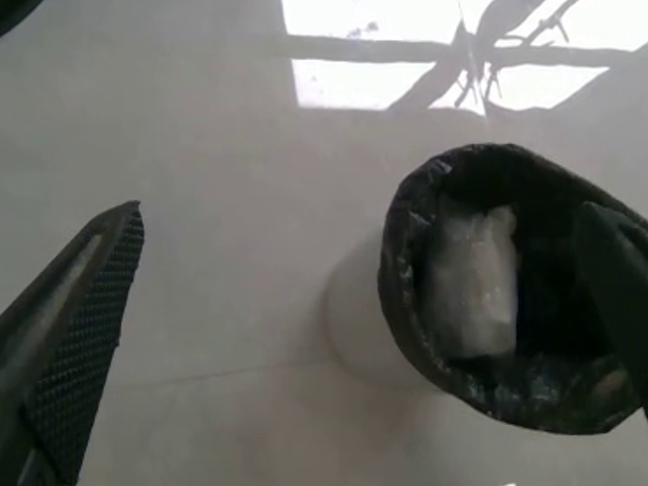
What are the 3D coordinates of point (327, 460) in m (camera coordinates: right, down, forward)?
(0.004, 0.261, 0.688)

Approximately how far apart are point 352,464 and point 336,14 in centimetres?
61.9

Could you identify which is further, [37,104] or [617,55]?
[617,55]

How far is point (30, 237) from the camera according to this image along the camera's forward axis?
2.129 ft

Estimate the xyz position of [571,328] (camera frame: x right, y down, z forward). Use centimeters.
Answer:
(22.9, 7.9, 53.1)

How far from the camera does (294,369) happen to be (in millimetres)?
703

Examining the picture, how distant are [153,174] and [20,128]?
163 mm

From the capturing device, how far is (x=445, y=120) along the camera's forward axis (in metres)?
0.849

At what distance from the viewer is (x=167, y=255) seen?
27.13 inches

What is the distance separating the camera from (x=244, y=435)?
66.6cm

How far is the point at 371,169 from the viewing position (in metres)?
0.794

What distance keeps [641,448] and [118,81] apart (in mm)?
885

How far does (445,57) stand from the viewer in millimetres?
874

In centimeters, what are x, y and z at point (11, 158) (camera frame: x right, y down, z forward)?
(-36.8, -10.0, 66.2)

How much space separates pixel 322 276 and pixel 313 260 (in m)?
0.023

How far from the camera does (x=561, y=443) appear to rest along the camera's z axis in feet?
2.583

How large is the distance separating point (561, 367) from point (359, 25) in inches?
22.29

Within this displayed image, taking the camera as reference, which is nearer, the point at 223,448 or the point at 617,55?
the point at 223,448

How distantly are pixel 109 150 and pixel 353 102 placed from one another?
337 mm

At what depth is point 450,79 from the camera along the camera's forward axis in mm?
867

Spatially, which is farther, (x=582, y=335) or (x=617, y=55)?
(x=617, y=55)
